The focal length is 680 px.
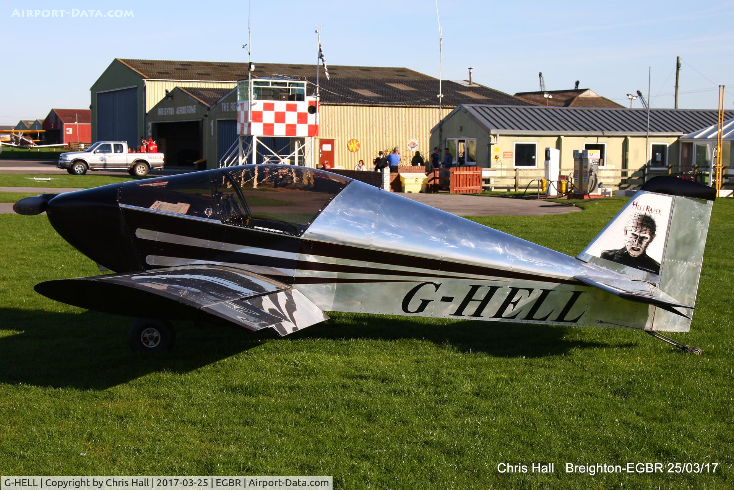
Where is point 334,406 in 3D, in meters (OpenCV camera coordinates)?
(-0.25, 1.25, 5.32)

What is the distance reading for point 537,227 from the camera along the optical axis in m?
16.5

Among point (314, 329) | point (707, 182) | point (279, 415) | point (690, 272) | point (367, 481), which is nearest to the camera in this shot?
point (367, 481)

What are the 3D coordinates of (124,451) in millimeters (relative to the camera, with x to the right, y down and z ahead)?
(-1598, 1358, 4512)

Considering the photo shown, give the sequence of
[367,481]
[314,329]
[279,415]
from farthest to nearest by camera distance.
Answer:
[314,329]
[279,415]
[367,481]

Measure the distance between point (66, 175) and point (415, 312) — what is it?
105 feet

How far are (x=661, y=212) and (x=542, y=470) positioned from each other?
10.5 feet

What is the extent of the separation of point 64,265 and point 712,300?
9516 mm

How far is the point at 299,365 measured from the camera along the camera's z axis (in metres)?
6.29

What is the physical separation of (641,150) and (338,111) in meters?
15.1

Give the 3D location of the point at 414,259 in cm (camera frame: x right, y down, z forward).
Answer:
(45, 13, 649)

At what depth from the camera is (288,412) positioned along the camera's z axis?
5180mm

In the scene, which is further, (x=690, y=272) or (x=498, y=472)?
(x=690, y=272)

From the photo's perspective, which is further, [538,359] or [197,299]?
[538,359]

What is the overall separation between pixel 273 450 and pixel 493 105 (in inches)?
1266

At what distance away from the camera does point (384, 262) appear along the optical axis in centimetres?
652

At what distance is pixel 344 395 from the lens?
554 centimetres

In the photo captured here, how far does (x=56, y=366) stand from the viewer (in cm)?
611

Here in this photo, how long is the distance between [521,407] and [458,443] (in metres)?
0.87

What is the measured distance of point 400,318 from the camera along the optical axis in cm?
827

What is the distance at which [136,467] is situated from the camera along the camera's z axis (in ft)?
14.1

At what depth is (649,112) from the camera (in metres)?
33.9

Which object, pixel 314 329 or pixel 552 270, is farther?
pixel 314 329
